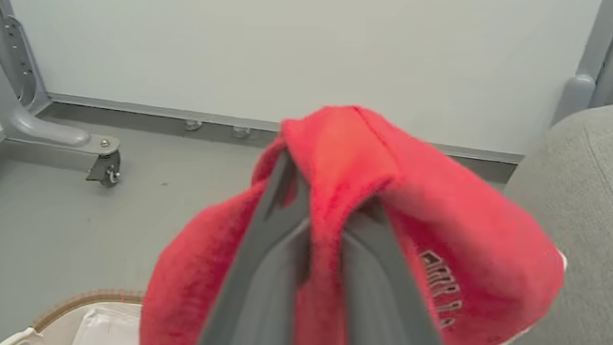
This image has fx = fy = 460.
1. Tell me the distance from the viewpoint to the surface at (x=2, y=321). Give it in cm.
It's about 62.6 cm away.
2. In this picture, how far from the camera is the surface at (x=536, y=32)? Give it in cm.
Looks like 62.7 cm.
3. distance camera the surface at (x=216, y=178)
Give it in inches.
Looks like 32.9 in.
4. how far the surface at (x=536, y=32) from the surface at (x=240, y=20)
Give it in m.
Just about 0.438 m.
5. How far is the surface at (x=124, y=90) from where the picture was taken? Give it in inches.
Looks like 33.7 in.
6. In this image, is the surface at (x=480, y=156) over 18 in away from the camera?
yes
